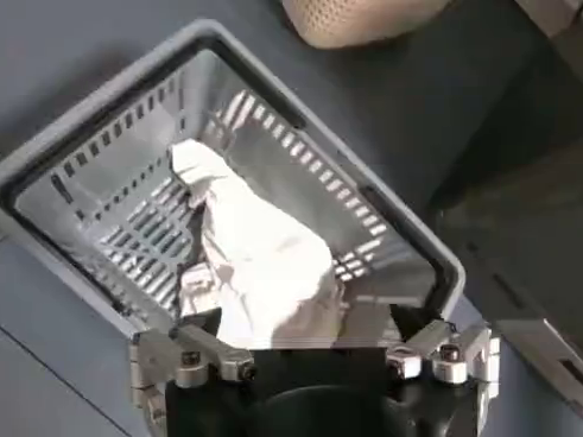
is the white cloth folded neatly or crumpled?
crumpled up

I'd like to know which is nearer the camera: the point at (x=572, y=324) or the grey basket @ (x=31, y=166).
the grey basket @ (x=31, y=166)

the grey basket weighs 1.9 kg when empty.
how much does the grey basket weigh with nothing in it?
1.9 kg

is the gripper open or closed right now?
the gripper is open, with its fingers spread apart.

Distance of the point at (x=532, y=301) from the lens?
63.8 cm

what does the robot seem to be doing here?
it looks like it's reaching in to pick up a piece of white fabric from a basket.

